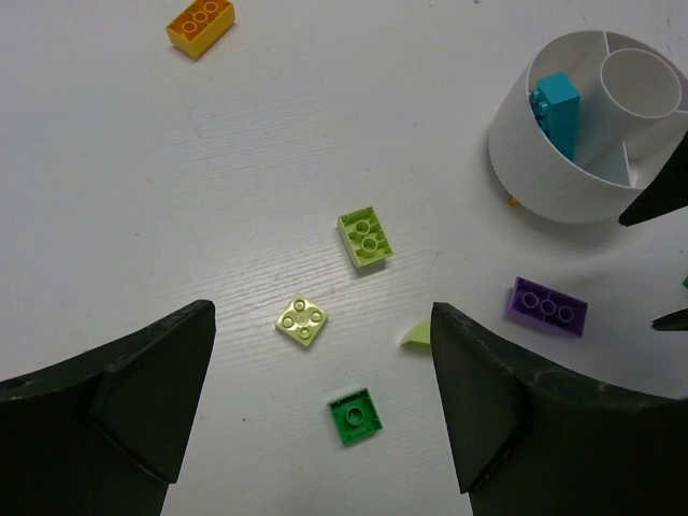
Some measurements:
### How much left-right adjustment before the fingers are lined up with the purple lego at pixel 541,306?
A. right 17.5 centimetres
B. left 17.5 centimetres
A. right 17.5 centimetres

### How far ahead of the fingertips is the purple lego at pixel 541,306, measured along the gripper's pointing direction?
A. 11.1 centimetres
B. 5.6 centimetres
A. 11.1 centimetres

